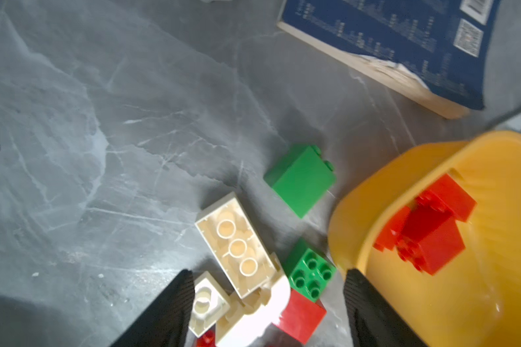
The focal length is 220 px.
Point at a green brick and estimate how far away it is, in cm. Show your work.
Pixel: (300, 178)
Opposite edges: (281, 198), (320, 157)
Apparent size = √((320 − 281)² + (198 − 157)²) = 57 px
Real size ≈ 3.8 cm
Depth = focal length × real size ÷ apparent size = 220 × 3.8 ÷ 57 = 14.7 cm
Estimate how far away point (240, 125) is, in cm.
17.3
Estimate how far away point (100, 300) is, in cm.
16.1
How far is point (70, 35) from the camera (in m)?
0.15
